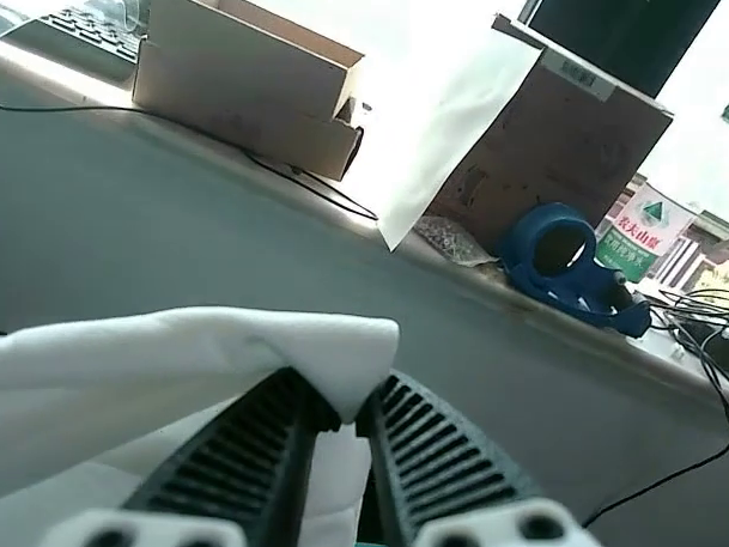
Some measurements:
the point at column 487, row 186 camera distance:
53 cm
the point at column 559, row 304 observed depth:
55 cm
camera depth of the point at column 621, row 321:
56 cm
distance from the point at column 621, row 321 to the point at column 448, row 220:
20 cm
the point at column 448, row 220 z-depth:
55 cm
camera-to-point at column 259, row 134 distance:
50 cm
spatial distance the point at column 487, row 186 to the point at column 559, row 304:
14 cm
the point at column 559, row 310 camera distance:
55 cm
